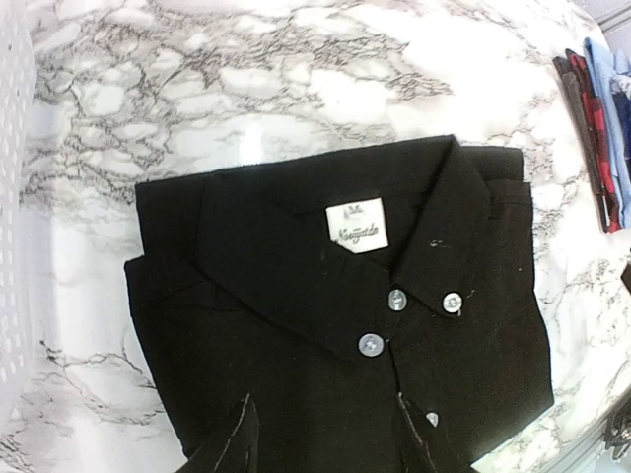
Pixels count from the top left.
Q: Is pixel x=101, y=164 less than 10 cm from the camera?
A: no
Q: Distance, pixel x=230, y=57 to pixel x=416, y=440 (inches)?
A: around 8.6 in
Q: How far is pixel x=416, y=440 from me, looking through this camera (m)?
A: around 0.067 m
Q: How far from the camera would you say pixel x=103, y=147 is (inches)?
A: around 6.1 in
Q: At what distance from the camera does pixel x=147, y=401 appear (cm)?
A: around 15.3 cm
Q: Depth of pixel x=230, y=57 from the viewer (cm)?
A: around 18.4 cm
